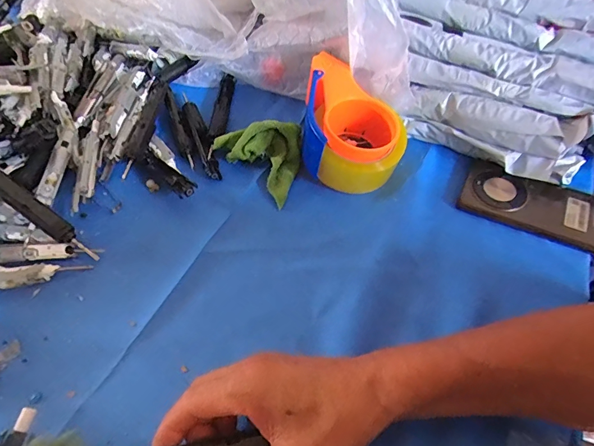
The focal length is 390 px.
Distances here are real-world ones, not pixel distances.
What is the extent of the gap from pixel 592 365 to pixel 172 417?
279 mm

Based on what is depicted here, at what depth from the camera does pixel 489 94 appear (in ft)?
1.343

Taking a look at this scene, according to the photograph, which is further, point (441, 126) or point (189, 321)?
point (441, 126)

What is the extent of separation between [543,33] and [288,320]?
1.290 feet

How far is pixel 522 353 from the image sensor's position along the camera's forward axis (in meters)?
0.260

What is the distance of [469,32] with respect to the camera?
1.402 feet

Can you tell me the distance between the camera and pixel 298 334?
1.122ft

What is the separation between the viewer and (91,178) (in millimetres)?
431

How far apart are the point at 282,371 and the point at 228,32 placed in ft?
1.481

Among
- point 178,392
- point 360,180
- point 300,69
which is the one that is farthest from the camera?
point 300,69

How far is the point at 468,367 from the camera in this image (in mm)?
255

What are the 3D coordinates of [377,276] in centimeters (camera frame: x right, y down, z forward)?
(7.6, 5.0, 36.7)

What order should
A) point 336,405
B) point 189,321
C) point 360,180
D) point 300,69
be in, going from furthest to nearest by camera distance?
point 300,69, point 360,180, point 189,321, point 336,405

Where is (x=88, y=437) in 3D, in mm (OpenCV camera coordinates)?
(-159, 164, 296)

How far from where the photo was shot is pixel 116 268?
0.385 meters

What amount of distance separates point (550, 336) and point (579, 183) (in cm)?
22.6

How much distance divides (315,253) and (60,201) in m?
0.292

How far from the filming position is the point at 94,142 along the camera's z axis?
45.2 centimetres

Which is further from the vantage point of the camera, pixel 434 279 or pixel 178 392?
pixel 434 279

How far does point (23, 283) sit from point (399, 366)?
355 millimetres

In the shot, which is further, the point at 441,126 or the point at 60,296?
the point at 441,126

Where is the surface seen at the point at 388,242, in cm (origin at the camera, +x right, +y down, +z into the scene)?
(9.1, 2.0, 38.3)

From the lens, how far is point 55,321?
357 mm
